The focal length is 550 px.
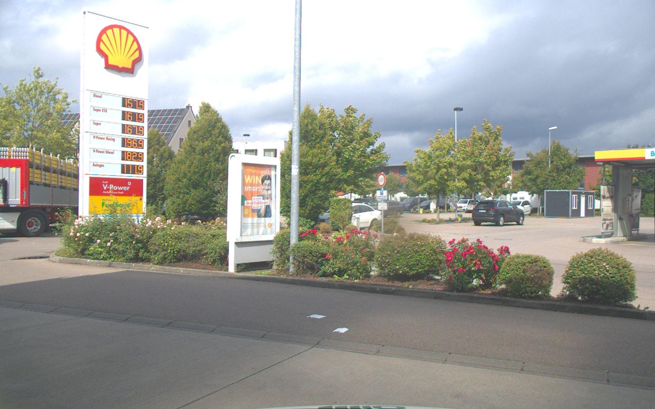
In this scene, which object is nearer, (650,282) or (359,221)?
(650,282)

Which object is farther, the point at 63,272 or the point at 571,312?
the point at 63,272

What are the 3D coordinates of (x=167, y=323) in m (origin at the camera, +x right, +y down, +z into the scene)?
(-2.20, 1.56, 7.33)

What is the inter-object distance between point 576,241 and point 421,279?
15.6 metres

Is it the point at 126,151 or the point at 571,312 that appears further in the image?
the point at 126,151

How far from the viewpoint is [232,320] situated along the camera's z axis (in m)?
7.49

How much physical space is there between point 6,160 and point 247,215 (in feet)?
49.1

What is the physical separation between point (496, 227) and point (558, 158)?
2505 cm

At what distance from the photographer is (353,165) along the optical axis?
101 ft

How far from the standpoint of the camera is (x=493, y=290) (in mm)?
9434

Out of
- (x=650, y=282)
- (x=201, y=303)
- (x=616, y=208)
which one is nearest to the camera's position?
(x=201, y=303)

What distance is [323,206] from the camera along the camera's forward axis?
26922 mm

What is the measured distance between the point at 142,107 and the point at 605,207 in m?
19.0

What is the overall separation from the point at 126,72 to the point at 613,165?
20.4 meters

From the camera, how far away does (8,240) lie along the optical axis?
876 inches

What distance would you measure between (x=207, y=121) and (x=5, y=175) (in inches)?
486

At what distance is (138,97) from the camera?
17.8 metres

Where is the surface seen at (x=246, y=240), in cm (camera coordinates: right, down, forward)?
(-205, 89, 1312)

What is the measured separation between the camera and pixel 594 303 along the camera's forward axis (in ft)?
27.3

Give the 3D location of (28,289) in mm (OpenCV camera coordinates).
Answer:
(-5674, 1570, 10276)

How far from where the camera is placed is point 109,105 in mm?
17111

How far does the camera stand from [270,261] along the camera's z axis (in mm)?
14693

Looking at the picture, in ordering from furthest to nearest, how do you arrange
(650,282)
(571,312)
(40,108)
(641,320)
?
(40,108)
(650,282)
(571,312)
(641,320)
